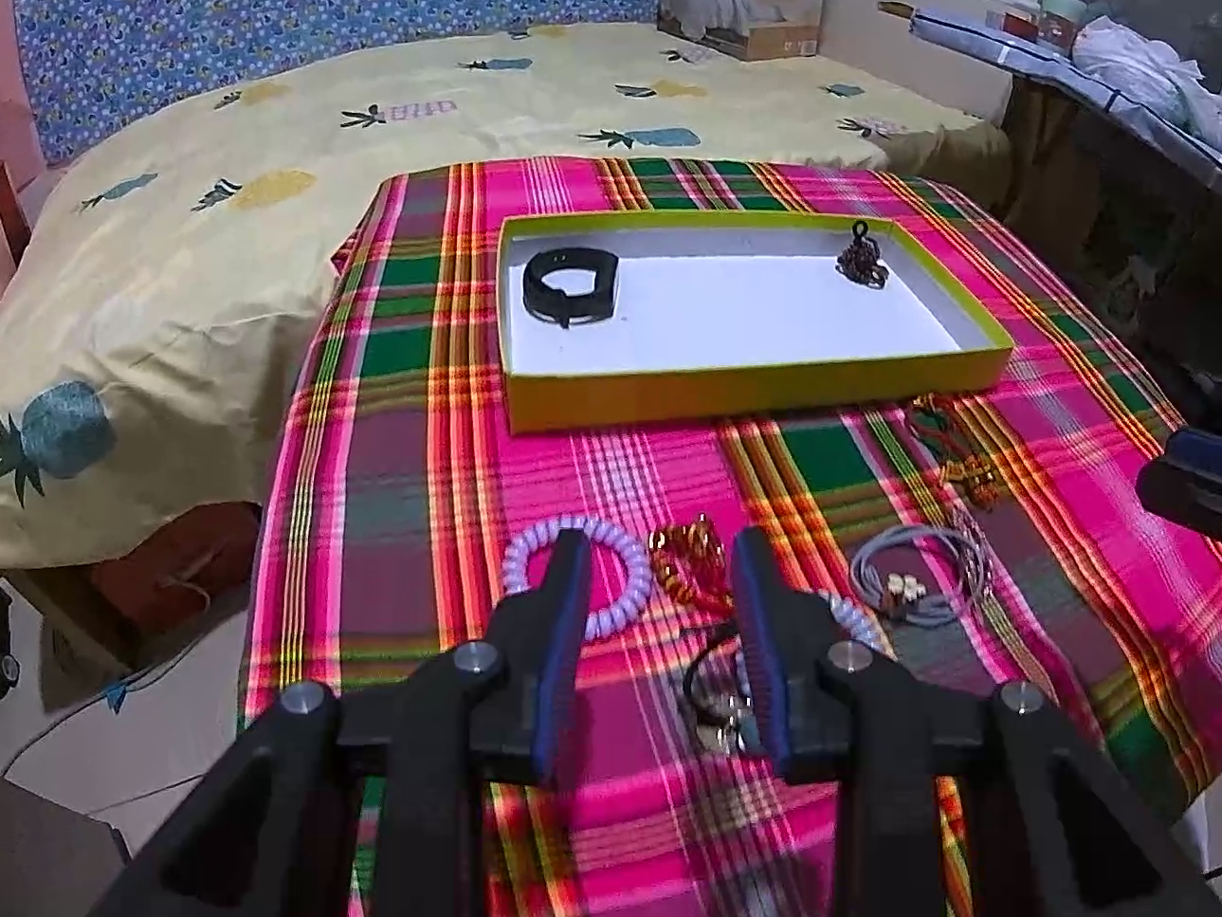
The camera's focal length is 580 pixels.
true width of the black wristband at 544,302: 5.0 centimeters
